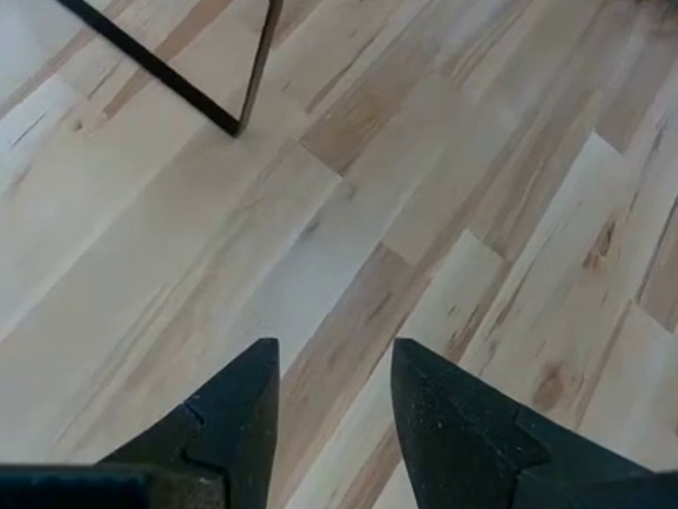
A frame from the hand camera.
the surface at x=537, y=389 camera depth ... 36.4 centimetres
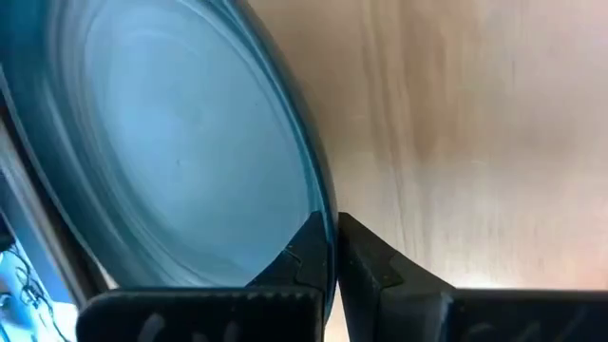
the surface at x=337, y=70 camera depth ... 13.8 centimetres
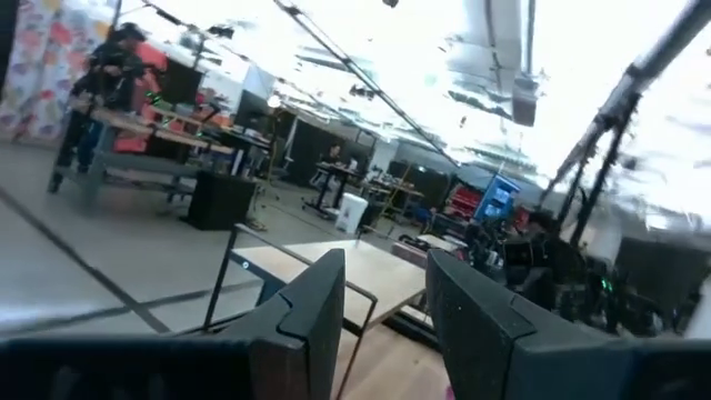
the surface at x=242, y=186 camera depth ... 388.8 centimetres
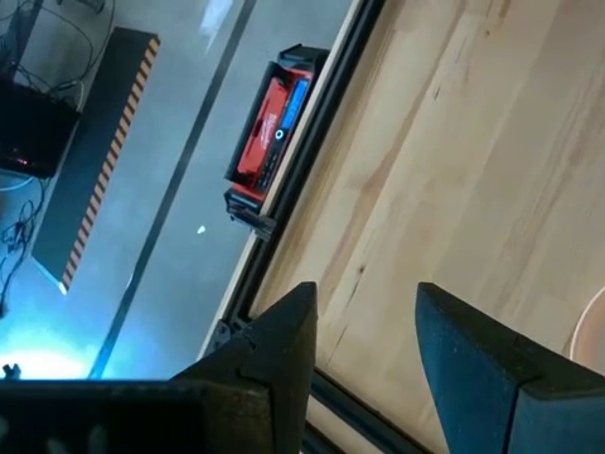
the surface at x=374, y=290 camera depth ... 41.6 centimetres
